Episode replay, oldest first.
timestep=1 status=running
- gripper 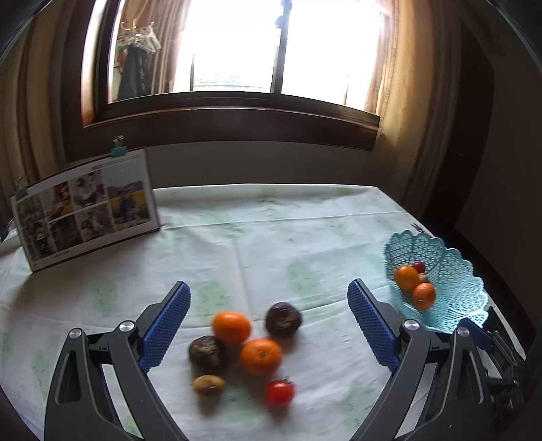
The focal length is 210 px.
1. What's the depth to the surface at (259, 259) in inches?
about 11.8 inches
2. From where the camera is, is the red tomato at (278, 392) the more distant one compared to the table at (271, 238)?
no
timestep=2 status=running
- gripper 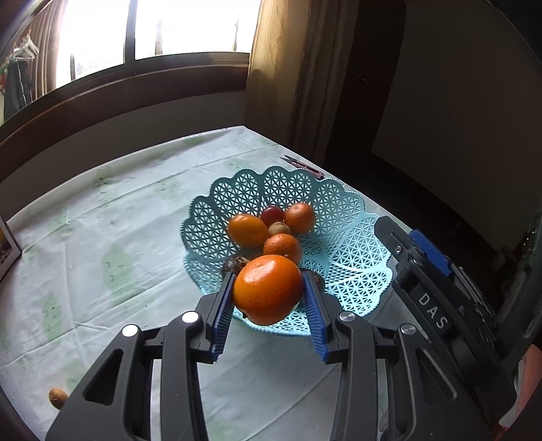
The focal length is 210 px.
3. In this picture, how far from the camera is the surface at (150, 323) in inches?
about 6.4 inches
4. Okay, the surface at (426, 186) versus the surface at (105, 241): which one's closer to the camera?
the surface at (105, 241)
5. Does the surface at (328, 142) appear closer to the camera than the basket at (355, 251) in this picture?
no
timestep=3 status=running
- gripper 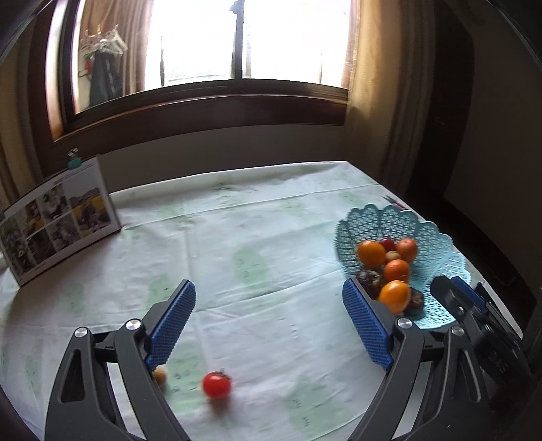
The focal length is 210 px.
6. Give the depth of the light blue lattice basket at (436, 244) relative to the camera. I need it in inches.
about 10.0 inches
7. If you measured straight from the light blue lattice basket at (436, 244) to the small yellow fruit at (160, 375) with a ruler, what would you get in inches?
about 15.9 inches
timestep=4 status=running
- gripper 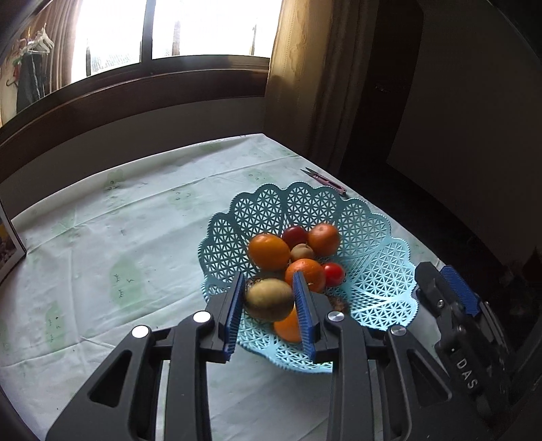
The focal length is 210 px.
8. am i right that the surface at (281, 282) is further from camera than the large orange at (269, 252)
no
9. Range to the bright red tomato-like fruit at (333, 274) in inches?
about 7.9 inches
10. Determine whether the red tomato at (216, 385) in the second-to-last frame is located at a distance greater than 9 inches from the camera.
no
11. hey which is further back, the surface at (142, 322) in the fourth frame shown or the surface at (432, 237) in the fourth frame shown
the surface at (432, 237) in the fourth frame shown
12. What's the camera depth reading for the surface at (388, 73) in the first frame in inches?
about 24.4 inches
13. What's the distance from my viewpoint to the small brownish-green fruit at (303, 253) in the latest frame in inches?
about 8.4 inches
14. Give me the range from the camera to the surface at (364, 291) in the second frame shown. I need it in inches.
about 7.0 inches
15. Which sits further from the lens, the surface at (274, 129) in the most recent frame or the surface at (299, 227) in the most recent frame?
the surface at (274, 129) in the most recent frame
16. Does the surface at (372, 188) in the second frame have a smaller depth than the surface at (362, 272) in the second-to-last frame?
no
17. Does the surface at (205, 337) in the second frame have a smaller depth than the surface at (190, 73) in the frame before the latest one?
yes
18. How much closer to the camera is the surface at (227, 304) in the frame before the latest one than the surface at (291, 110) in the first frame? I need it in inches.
19.6 inches
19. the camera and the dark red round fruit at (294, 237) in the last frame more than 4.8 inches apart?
yes
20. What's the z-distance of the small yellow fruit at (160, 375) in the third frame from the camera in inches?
about 5.3 inches
